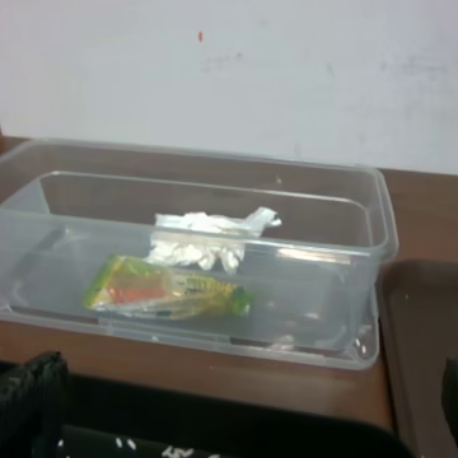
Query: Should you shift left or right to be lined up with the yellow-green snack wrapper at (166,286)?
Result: Left.
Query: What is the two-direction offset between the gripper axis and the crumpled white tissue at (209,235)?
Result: Left by 2.9 centimeters, then down by 4.5 centimeters.
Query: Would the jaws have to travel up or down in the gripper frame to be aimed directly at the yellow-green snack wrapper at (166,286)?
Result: Down.
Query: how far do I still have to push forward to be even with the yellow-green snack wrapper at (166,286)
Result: 17.7 centimeters.
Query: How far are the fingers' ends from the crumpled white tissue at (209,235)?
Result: 16.8 centimeters.
